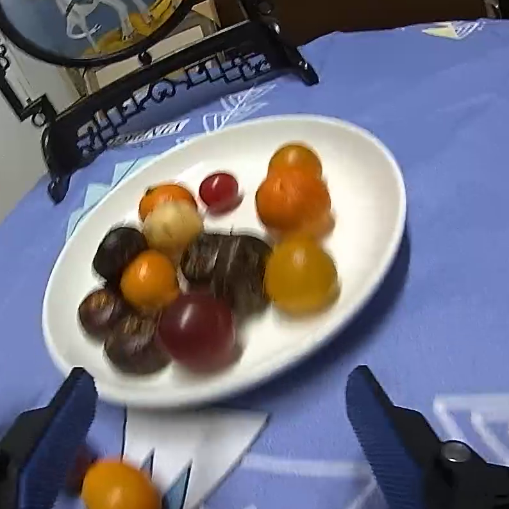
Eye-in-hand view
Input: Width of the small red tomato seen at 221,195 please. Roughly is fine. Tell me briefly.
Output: Best guess: 1 in.
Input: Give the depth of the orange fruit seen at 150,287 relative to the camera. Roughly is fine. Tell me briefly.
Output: 9 in from the camera.
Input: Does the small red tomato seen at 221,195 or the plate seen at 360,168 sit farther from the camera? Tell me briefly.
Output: It would be the small red tomato.
